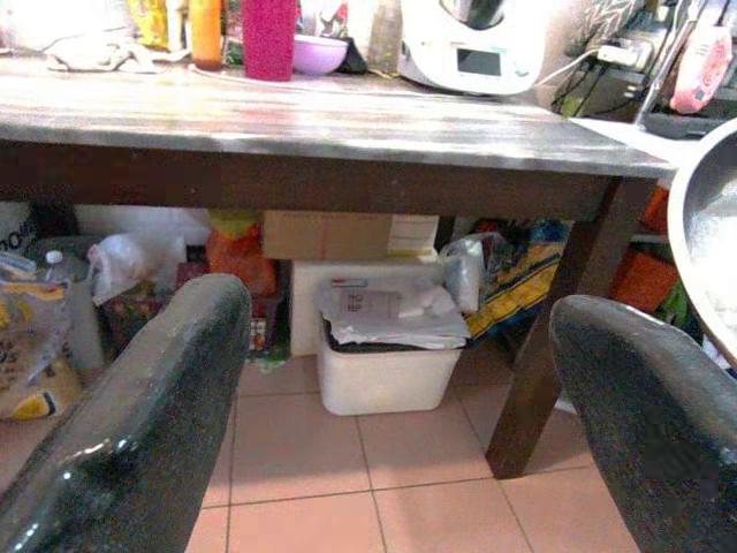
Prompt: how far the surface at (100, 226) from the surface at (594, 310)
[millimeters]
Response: Straight line: 1332 mm.

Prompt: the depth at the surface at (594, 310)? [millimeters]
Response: It's about 91 mm away.

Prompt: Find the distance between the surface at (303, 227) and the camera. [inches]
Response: Its depth is about 41.8 in.

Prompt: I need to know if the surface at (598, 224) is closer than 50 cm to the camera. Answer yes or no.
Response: no

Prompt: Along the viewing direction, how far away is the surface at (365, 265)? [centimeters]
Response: Roughly 112.1 cm from the viewpoint.

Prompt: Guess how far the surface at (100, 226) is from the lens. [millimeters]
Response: That's 1192 mm.

